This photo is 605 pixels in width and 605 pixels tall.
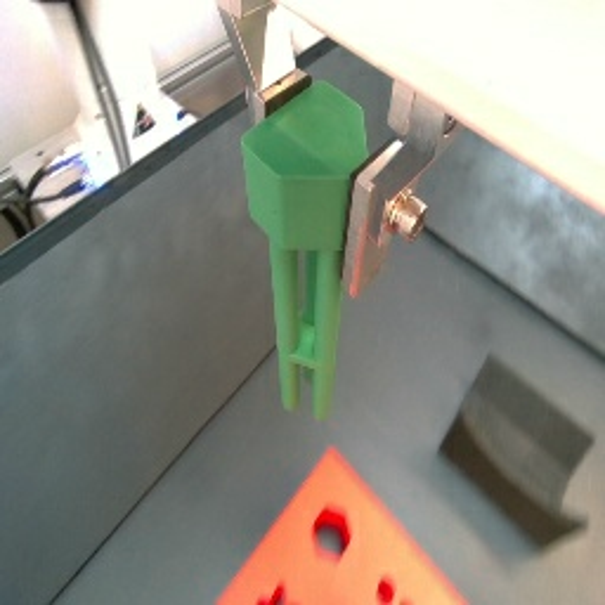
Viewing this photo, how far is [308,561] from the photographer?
32.3 cm

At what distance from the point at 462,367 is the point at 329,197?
40.6 centimetres

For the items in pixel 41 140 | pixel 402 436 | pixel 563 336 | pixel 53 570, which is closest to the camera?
pixel 53 570

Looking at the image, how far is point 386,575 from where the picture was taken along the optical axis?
1.041 ft

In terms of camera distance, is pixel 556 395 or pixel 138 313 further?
pixel 556 395

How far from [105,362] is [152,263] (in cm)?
8.9

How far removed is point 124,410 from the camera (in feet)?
1.25

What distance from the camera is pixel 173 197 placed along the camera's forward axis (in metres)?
0.41

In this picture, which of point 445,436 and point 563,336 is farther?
point 563,336

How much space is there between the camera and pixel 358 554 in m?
0.33

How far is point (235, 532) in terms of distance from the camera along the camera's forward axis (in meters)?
0.38

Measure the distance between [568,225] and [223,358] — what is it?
46.4 cm

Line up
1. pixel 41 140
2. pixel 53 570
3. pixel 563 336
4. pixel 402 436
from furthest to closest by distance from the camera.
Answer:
pixel 41 140, pixel 563 336, pixel 402 436, pixel 53 570

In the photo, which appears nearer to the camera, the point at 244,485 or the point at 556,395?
the point at 244,485

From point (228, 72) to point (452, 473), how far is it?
2.805 ft

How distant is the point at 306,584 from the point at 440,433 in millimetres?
208

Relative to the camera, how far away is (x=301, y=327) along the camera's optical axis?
209mm

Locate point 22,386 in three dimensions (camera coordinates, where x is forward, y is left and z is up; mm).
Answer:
(334, 249, -56)

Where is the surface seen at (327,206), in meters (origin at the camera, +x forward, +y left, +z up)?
(0.129, -0.011, 0.026)

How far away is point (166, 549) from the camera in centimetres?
37.2

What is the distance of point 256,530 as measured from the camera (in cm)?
38.1

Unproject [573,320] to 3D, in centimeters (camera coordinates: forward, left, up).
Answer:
(48.0, -36.4, -1.5)

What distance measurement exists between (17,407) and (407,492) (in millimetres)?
387
